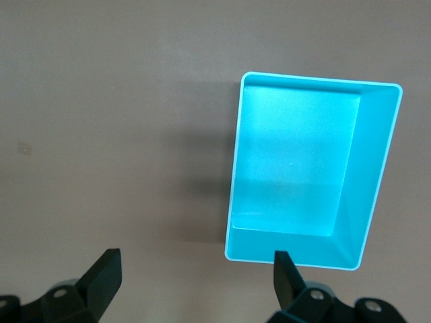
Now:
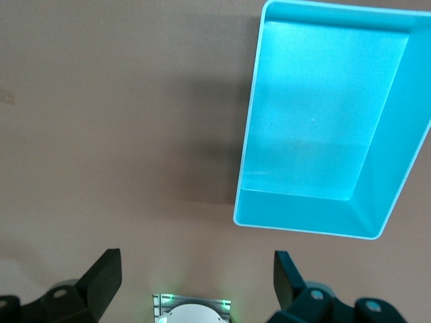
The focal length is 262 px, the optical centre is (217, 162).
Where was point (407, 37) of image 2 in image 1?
[359, 97]
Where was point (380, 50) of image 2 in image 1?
[340, 107]
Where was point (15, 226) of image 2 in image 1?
[13, 271]
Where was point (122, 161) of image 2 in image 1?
[123, 204]
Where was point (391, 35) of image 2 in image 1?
[346, 95]
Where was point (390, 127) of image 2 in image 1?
[355, 168]
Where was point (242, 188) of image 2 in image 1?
[231, 226]
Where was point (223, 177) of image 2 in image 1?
[215, 217]
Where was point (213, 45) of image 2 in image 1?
[204, 104]
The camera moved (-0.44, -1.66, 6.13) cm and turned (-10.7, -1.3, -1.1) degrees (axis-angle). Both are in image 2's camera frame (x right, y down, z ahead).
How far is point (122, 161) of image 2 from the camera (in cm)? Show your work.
Same point in image 1: (123, 204)
Lens distortion: small
Corrected for the turn = (123, 204) rotated by (10.7, 1.3, 1.1) degrees = (130, 153)
Shift in x = 130 - 122 = 8 px, too small to triangulate
Depth ≈ 50.3 cm
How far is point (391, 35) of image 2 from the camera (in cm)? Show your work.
Same point in image 1: (346, 95)
Lens distortion: small
Corrected for the turn = (346, 95) rotated by (10.7, 1.3, 1.1) degrees = (365, 41)
Shift in x = 365 - 391 = -26 px
Pixels from centre = 365 - 217 = 148 px
Depth = (focal length × move right - pixels from centre × move ahead) / shift = (262 × (-0.44) - 148 × 6.13) / (-26) = (-115.28 - 907.24) / (-26) = -1022.52 / (-26) = 39.3 cm
